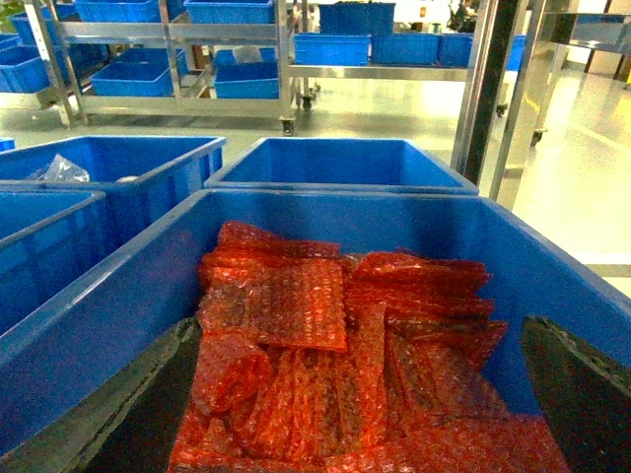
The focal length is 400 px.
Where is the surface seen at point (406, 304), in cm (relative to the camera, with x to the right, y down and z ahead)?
(8.2, 5.6, 38.3)

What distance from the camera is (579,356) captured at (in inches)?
3.33

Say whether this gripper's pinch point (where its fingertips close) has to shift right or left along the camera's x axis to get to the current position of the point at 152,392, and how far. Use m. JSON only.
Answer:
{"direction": "left", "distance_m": 0.041}

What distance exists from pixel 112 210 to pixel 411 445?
1.441 feet

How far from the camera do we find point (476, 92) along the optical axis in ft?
2.319

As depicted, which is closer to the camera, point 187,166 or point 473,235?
point 473,235

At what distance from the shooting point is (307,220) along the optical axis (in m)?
0.490

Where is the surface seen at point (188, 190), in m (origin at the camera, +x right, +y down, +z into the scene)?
(-0.241, -0.101, 0.716)

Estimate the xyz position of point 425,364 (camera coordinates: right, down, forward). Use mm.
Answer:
(90, 103, 344)

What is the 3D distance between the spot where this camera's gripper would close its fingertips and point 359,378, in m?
0.208

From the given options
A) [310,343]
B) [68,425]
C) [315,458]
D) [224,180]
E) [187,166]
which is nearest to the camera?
[68,425]

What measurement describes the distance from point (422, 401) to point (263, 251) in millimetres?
231

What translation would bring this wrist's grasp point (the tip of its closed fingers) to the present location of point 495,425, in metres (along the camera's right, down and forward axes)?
(0.094, 0.084, 0.133)

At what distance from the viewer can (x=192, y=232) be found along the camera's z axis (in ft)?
1.354

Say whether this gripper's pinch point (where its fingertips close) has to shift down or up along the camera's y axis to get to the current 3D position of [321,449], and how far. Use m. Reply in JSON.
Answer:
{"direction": "down", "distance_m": 0.102}

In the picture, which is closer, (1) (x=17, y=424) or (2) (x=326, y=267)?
(1) (x=17, y=424)

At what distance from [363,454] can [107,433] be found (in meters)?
0.187

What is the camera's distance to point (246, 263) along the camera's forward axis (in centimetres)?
42.4

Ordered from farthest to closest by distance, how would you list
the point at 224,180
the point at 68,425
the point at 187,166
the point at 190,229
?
the point at 187,166 → the point at 224,180 → the point at 190,229 → the point at 68,425

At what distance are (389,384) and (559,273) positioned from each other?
0.155 meters

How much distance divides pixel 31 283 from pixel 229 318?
0.188 m

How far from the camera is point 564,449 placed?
0.087 meters

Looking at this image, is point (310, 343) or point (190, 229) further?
point (190, 229)

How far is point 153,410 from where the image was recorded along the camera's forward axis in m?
0.077

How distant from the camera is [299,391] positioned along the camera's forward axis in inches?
10.90

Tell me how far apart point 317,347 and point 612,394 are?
25.6 centimetres

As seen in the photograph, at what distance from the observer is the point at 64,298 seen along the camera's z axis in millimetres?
231
